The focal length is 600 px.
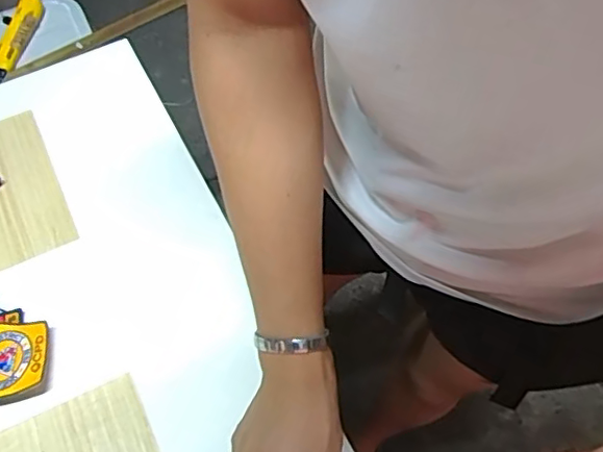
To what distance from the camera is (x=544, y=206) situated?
326 millimetres

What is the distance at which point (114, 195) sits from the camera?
2.026 feet

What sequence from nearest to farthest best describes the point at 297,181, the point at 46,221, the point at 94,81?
the point at 297,181 → the point at 46,221 → the point at 94,81

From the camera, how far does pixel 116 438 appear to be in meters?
0.487

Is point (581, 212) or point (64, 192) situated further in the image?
point (64, 192)

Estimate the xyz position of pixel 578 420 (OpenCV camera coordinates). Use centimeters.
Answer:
(50.3, 35.5, 117.0)

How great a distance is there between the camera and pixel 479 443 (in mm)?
1169

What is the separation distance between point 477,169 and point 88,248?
1.342 ft

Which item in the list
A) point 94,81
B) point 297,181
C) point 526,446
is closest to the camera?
point 297,181

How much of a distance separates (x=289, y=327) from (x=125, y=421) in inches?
7.48

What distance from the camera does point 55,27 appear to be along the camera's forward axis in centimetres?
76.2

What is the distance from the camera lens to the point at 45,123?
2.188 ft

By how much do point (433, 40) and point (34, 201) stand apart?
48.4 cm

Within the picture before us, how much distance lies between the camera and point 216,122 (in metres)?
0.377

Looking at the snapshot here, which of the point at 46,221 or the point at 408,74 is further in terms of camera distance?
the point at 46,221

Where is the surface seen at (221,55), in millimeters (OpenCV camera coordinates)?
(-49, -103, 361)

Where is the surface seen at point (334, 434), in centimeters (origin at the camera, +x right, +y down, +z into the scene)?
(2.2, 14.1, 41.4)

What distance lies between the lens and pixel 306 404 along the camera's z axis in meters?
0.407

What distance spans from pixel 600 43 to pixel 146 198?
47.8cm

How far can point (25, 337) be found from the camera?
20.25 inches

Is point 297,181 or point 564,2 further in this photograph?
point 297,181

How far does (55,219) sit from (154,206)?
10.2 cm

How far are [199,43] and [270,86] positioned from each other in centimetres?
5.1
